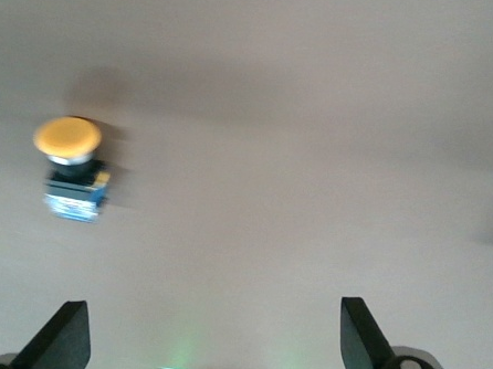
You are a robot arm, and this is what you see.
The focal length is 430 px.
**To pick up the yellow-capped button @ (67,137), how wide is it across in mm?**
About 43 mm.

